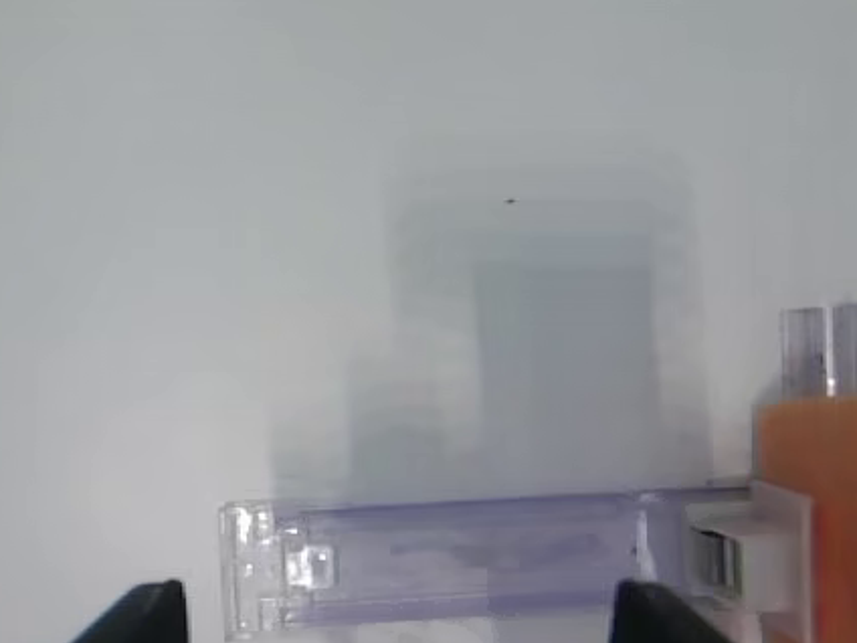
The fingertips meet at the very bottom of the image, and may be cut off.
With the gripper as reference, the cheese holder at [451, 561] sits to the right.
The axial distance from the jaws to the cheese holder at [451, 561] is 14.6 centimeters.
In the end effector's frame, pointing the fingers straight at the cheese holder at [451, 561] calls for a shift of 1.8 centimeters right and 8.0 centimeters down.
